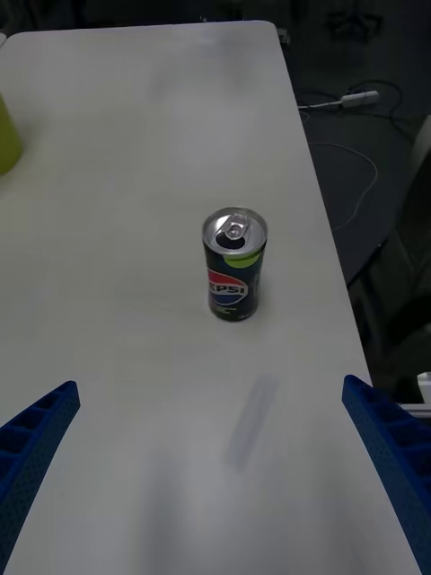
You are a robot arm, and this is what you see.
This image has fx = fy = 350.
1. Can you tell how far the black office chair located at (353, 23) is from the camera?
2.609 metres
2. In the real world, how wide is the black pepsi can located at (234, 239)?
0.044 metres
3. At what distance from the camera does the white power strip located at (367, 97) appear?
2.027 metres
